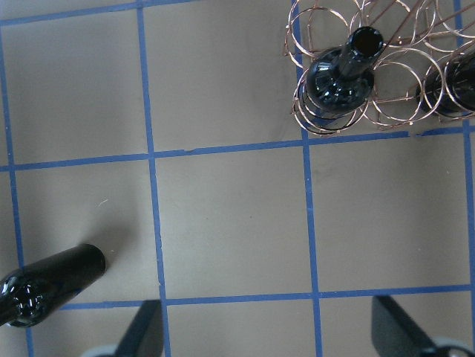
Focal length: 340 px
> Does reaching the bottle at (35, 289) mean moving the hand left or right?
left
> Forward distance along the gripper's axis, fingertips to the bottle at (35, 289)?
around 9.4 inches
